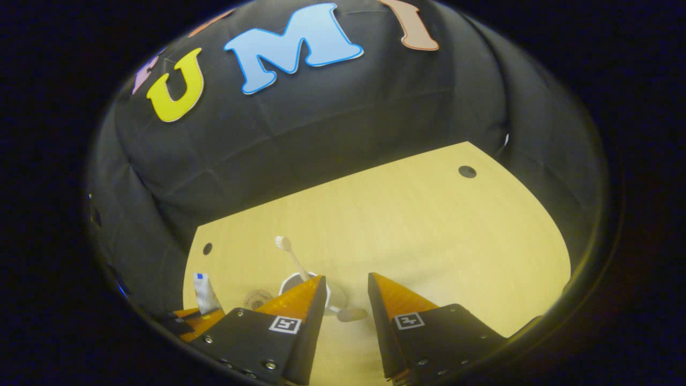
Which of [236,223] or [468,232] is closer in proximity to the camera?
[468,232]

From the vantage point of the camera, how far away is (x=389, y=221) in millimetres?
353

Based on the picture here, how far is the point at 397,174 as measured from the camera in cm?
44.8

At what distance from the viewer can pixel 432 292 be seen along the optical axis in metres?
0.225

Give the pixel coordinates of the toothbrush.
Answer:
[289, 252]

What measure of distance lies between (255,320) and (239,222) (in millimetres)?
473

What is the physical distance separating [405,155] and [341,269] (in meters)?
0.454

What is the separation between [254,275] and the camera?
0.324 meters

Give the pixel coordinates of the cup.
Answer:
(292, 281)

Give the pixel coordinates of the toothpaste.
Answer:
(203, 292)

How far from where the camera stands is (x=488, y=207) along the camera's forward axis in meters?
0.287

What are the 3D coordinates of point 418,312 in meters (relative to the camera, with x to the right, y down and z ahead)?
(0.042, 0.062, 0.072)

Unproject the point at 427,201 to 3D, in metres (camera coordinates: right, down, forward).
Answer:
(0.196, -0.022, 0.357)

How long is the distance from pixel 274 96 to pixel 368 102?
25.4cm

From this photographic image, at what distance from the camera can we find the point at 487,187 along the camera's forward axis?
12.53 inches

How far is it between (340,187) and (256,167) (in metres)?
0.289

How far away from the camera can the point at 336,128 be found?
0.445m

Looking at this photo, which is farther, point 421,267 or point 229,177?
point 229,177

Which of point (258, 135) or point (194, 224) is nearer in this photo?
point (258, 135)

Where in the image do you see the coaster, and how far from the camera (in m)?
[258, 297], 0.282 m

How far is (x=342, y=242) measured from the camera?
1.146 ft
